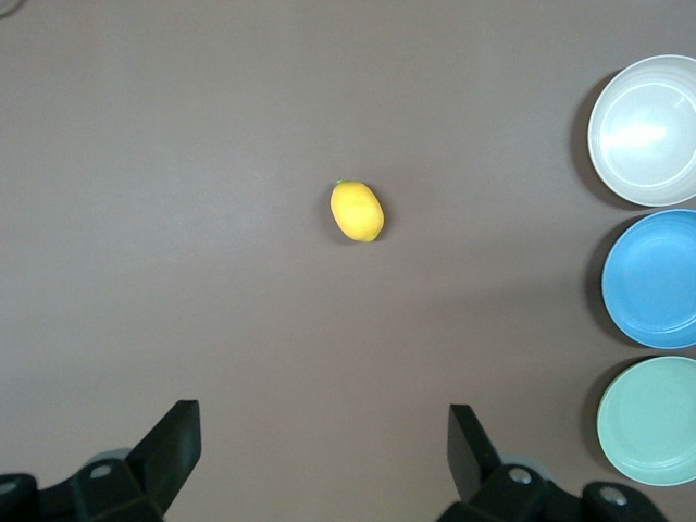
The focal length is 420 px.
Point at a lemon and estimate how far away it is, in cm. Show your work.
Position in the image: (356, 209)
Edges: (357, 182), (357, 240)
Span in the image = 240 - 182 = 58 px
Real span: about 7.8 cm
Distance from the camera = focal length * real span / span in the image = 420 * 7.8 / 58 = 56.5 cm
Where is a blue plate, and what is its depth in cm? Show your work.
Position in the image: (648, 277)
Edges: (649, 215), (649, 346)
Span in the image = 346 - 215 = 131 px
Real span: about 18.5 cm
Distance from the camera = focal length * real span / span in the image = 420 * 18.5 / 131 = 59.3 cm
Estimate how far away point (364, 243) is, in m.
0.609
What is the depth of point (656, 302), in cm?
59.9
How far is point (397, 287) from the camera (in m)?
0.614
